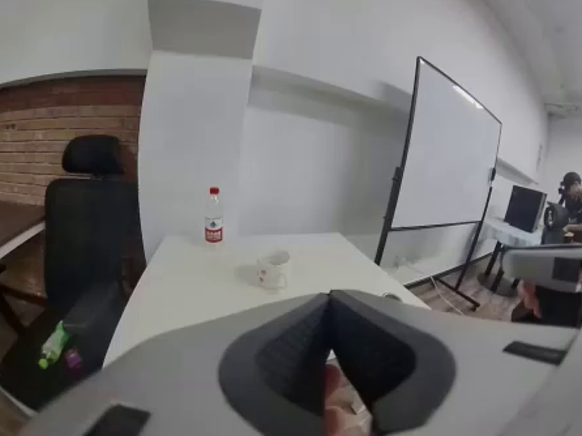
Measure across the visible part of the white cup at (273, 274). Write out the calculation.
Physical span ≈ 10.6 cm
Edge pixels: (273, 252), (273, 290)
Apparent span = 290 - 252 = 38 px
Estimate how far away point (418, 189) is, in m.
0.964
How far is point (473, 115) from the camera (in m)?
1.048
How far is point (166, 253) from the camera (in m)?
0.542
